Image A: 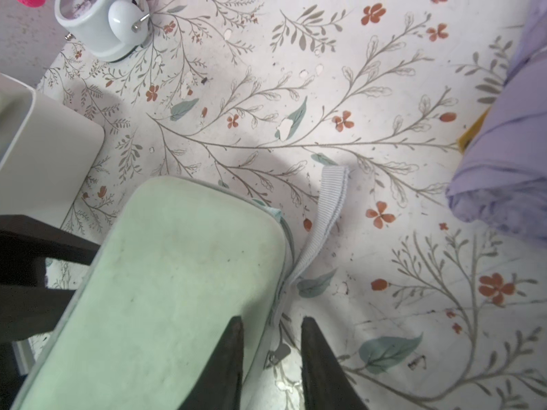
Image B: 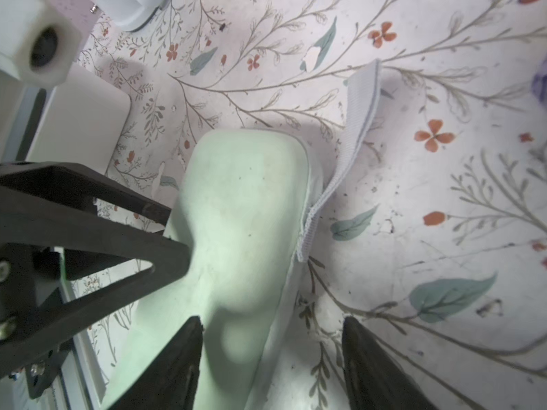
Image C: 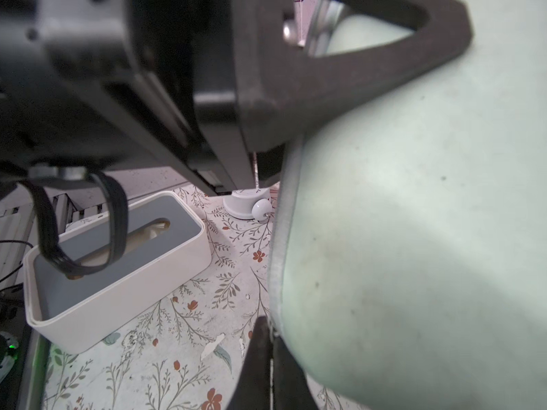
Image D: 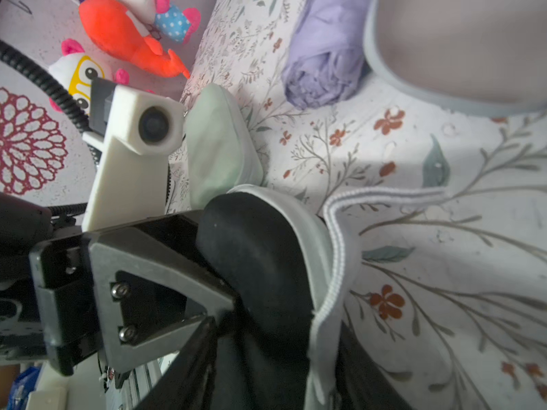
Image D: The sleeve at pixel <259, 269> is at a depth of 8.6 centimetres.
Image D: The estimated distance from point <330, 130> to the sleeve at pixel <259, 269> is 12.4 centimetres.
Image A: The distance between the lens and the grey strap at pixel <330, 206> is 14.1 centimetres.
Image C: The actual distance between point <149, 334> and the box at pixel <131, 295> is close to 4.6 centimetres.
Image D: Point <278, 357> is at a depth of 8.3 centimetres.
